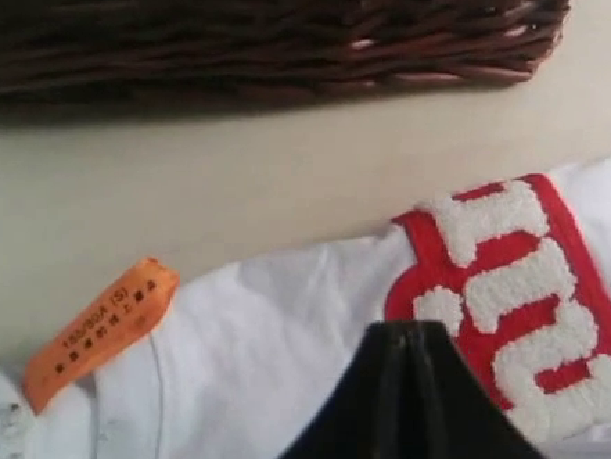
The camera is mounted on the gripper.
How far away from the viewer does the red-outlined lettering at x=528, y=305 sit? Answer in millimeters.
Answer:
256
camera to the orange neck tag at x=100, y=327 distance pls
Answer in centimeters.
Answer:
20.9
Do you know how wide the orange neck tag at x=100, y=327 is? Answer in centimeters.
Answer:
1.7
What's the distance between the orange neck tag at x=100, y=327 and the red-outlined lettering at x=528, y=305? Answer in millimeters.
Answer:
147
